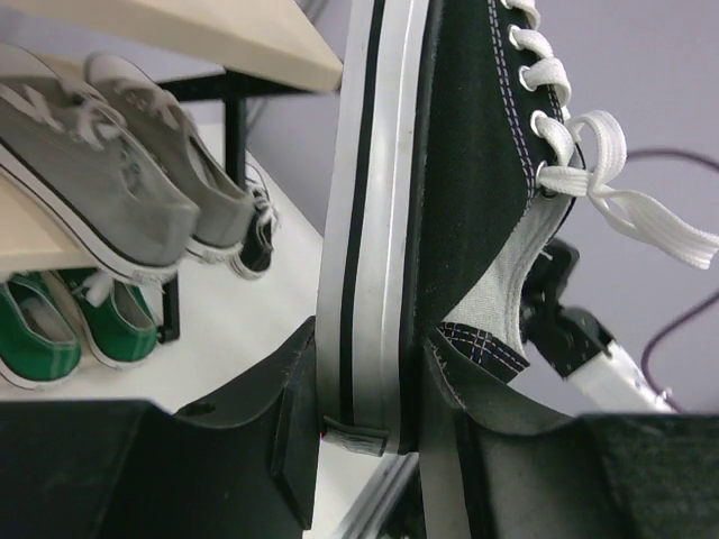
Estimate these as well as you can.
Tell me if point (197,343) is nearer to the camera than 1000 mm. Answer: Yes.
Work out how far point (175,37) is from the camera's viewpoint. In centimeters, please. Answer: I'd say 22.9 cm.
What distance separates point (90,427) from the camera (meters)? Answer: Somewhere near 0.033 m.
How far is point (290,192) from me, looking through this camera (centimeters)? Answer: Around 100.3 cm.
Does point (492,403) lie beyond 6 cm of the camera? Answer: Yes.
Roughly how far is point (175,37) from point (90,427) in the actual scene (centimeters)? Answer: Around 25.0 cm, point to point.
